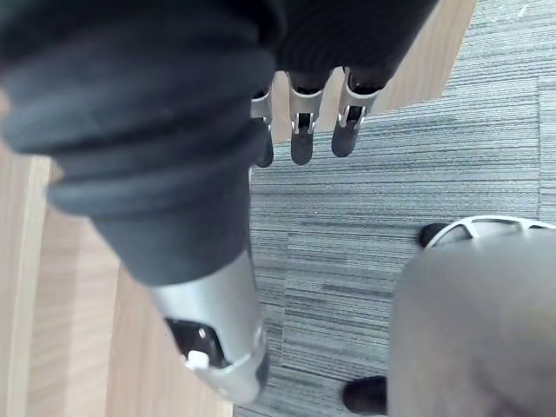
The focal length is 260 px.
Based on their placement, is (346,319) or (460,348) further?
(346,319)

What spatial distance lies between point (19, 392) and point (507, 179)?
0.773 metres

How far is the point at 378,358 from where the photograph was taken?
0.547 metres

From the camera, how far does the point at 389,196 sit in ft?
1.844

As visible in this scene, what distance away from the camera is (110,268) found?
26.54 inches

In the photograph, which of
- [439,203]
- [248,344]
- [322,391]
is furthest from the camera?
[322,391]

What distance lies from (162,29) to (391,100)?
0.553 metres

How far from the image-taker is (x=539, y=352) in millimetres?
91

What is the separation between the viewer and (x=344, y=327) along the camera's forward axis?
0.577 meters

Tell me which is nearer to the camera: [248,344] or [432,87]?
[248,344]

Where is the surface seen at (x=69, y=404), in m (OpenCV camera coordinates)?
(-0.456, 0.420, 0.580)

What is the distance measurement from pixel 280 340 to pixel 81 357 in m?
0.465

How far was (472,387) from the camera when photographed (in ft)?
0.317

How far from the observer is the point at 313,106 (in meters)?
0.145

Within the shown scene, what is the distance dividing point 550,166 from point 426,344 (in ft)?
1.861

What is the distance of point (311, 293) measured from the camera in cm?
61.0

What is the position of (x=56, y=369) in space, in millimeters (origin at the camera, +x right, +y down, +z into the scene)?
(-462, 325, 554)

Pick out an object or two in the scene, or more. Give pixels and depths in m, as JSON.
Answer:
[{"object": "grey carpet", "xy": [486, 156], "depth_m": 0.501}]
